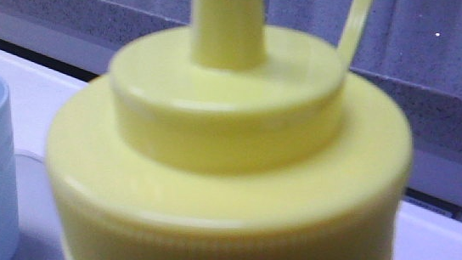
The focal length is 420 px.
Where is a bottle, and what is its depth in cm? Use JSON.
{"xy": [228, 169], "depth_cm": 5.8}
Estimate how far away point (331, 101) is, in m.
0.06
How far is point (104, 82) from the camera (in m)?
0.08
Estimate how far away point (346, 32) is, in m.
0.12
